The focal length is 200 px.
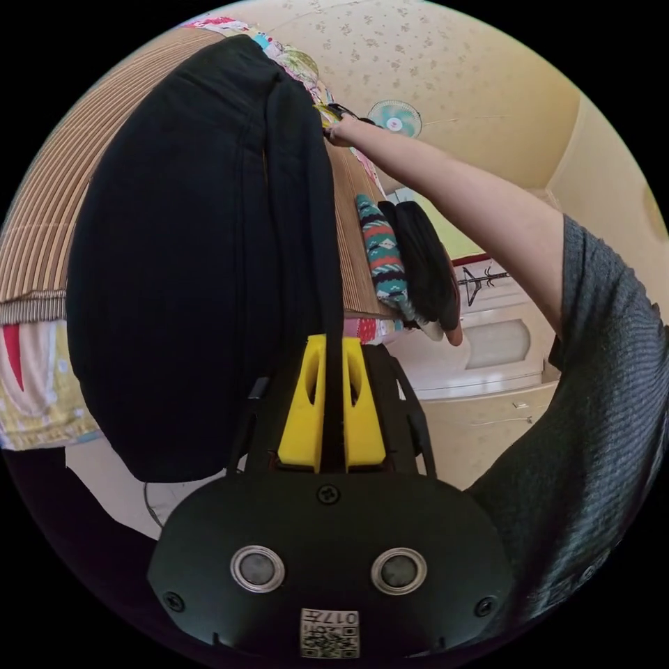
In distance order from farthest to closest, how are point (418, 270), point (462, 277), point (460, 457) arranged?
point (462, 277)
point (460, 457)
point (418, 270)

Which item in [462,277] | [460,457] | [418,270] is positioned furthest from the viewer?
[462,277]

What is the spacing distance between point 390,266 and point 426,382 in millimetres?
2534

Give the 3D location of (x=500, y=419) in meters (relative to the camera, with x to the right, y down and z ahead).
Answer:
(1.175, 0.566, 1.072)

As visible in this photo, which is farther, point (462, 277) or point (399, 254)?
point (462, 277)

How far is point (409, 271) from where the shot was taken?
55.6 centimetres

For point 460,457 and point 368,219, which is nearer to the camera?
point 368,219

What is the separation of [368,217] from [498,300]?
2516mm

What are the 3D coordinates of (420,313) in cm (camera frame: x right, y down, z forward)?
(28.4, -9.7, 63.8)

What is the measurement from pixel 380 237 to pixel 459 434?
131.1cm

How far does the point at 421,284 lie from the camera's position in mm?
527

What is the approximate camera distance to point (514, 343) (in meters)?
2.013

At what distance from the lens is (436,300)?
532mm

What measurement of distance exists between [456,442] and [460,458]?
168 millimetres

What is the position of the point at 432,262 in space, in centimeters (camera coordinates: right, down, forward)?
(27.8, -23.3, 51.5)

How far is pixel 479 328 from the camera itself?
222.6 cm

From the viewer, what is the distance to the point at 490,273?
198.3 cm

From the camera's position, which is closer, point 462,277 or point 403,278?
point 403,278

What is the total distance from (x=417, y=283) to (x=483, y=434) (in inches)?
46.01

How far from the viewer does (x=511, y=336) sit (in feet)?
6.639

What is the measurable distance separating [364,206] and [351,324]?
17.62 inches

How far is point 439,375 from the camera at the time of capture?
256.9 centimetres

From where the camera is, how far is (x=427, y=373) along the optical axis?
8.661 ft
